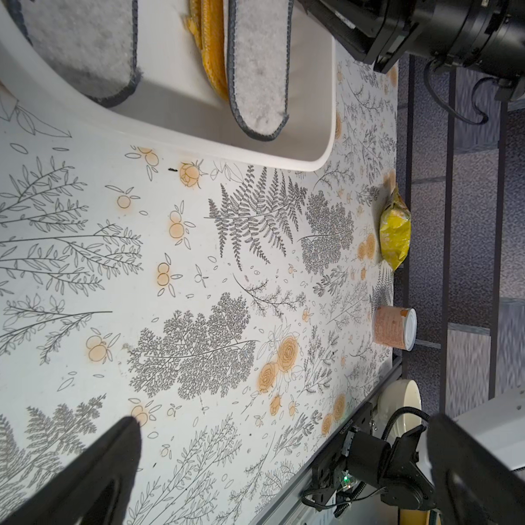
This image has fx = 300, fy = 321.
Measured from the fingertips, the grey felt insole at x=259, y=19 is 26.3 centimetres away.
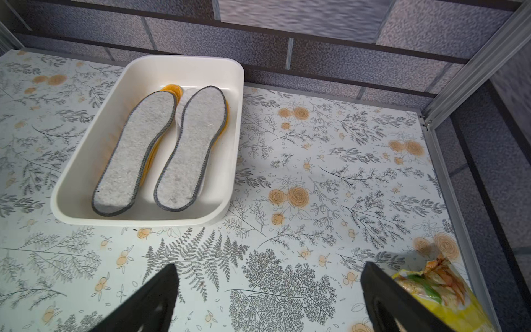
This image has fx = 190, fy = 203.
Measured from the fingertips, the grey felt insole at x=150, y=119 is 38.5 centimetres away.
